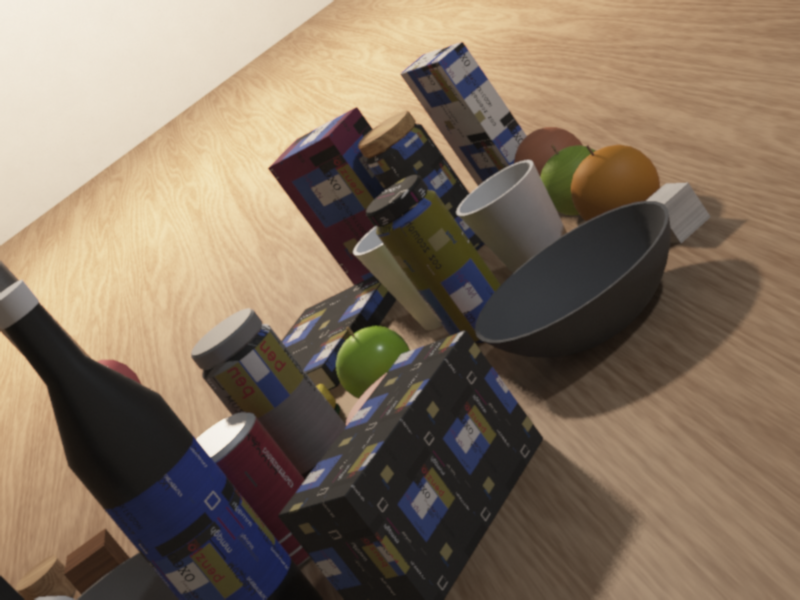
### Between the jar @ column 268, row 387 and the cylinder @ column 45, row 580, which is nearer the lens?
jar

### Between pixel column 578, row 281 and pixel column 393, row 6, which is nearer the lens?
pixel column 578, row 281

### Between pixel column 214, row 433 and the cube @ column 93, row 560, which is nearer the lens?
pixel column 214, row 433

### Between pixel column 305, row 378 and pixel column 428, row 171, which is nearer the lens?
pixel column 305, row 378

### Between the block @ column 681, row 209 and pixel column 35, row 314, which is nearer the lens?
pixel column 35, row 314

